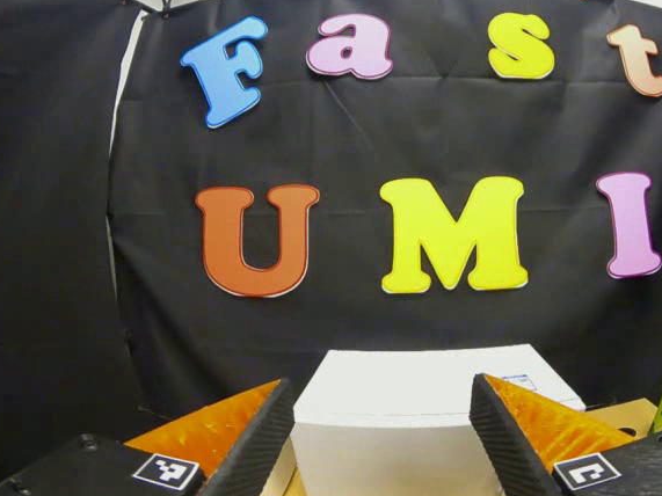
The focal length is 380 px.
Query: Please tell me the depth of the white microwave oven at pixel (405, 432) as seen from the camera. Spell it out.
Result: forty centimetres
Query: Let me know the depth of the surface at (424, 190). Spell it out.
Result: eighty-two centimetres
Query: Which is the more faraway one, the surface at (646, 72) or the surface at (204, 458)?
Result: the surface at (646, 72)
